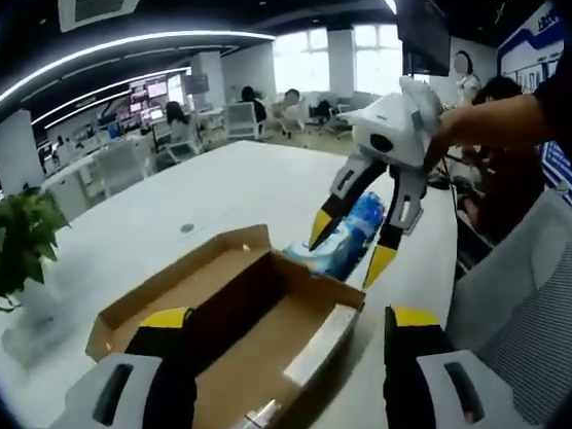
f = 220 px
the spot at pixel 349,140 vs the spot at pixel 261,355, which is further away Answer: the spot at pixel 349,140
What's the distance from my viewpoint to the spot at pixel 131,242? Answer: roughly 48.3 cm
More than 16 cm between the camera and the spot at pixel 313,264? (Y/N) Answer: Y
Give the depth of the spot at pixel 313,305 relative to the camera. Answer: roughly 31.6 cm
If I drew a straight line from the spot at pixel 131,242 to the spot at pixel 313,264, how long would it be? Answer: roughly 48.8 cm
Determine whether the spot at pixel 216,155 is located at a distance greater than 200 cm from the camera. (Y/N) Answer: N
